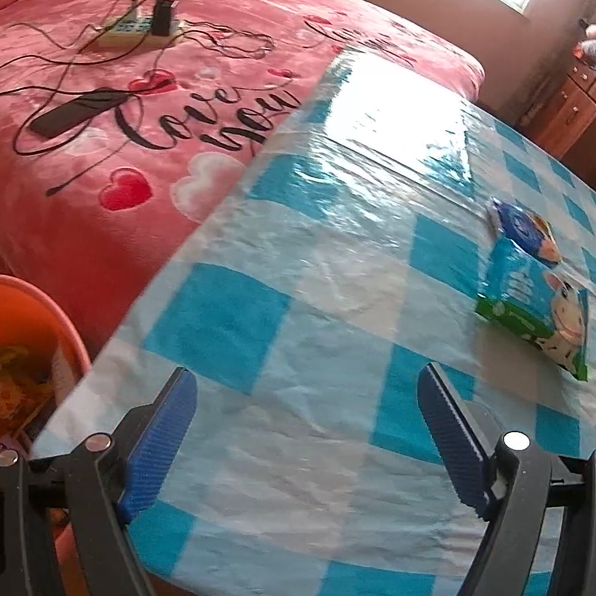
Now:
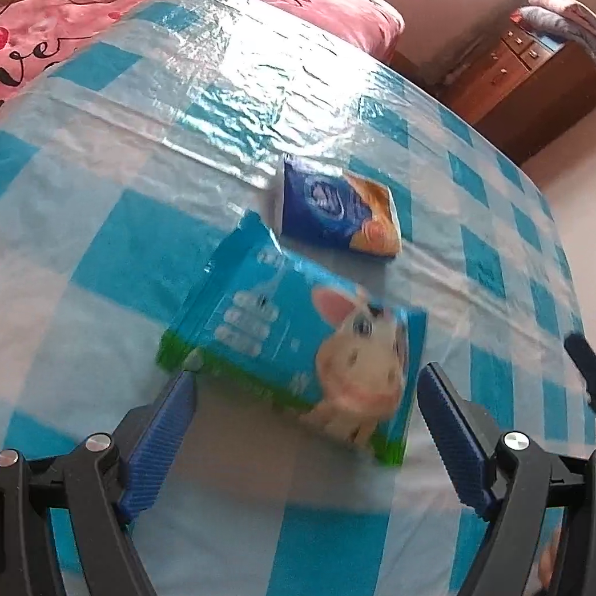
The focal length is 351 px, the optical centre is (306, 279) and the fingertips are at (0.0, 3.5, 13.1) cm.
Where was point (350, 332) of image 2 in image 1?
[560, 295]
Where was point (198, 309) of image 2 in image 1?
[492, 282]
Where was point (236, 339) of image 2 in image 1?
[518, 295]
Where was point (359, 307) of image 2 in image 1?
[561, 283]
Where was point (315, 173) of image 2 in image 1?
[511, 209]
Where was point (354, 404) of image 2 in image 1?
[567, 335]
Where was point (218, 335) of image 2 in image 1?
[510, 293]
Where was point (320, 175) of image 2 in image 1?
[514, 211]
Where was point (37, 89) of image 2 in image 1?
[312, 131]
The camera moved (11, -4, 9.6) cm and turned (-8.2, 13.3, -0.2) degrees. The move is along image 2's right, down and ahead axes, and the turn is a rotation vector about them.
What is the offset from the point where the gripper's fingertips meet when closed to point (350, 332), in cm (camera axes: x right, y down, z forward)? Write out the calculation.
In image 1: (560, 295)
Lens distortion: too large to triangulate
Depth by eye: about 13.6 cm
Right of the camera = (x - centre x) * depth / focal length = (350 - 306) * 13.6 / 351 = 1.7 cm
Down from the camera = (y - centre y) * depth / focal length = (332 - 279) * 13.6 / 351 = 2.1 cm
From the fingertips = (right, down, depth) - fingertips = (1.7, 2.1, 13.6) - (0.0, 3.5, 13.1) = (1.7, -1.4, 0.5) cm
Between the fingers? maybe
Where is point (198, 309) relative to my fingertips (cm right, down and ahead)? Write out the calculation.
In image 1: (492, 282)
Lens distortion: too large to triangulate
Depth by eye: about 12.4 cm
Right of the camera = (x - centre x) * depth / focal length = (198 - 306) * 12.4 / 351 = -3.8 cm
Down from the camera = (y - centre y) * depth / focal length = (309 - 279) * 12.4 / 351 = 1.1 cm
From the fingertips = (right, down, depth) - fingertips = (-3.8, 1.1, 12.4) - (0.0, 3.5, 13.1) = (-3.8, -2.4, -0.7) cm
Between the fingers? no
